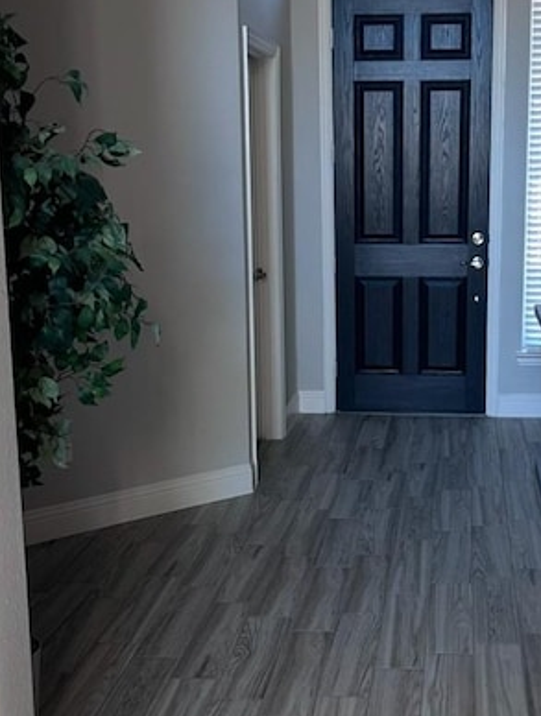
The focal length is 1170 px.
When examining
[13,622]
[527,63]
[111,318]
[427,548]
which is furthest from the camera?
[527,63]

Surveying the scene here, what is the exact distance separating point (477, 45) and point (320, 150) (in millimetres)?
951

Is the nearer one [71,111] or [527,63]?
[71,111]

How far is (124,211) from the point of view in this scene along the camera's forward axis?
4.45m

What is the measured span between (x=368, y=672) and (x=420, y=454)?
7.69 feet

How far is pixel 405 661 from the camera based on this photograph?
128 inches

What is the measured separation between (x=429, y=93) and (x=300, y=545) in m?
2.72

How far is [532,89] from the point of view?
228 inches

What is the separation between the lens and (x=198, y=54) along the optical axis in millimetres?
4542

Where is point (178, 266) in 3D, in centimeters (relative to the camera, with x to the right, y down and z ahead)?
(-36, -36, 463)

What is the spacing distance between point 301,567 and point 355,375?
2.37 metres

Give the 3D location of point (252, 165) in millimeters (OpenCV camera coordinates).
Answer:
(-81, -898, 5498)

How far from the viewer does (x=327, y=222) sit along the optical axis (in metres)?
6.12

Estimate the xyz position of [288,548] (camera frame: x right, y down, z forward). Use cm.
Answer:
(7, 69, 423)

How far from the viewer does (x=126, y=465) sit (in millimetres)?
4609

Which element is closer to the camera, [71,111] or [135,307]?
[135,307]

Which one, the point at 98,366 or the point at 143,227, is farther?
the point at 143,227

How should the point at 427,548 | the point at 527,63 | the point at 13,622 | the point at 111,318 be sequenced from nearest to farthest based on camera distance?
1. the point at 13,622
2. the point at 111,318
3. the point at 427,548
4. the point at 527,63

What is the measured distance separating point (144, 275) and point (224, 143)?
0.61 metres

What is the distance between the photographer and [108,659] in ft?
11.0

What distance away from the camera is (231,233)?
4.75 m

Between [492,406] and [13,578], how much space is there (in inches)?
159

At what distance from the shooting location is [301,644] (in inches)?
134
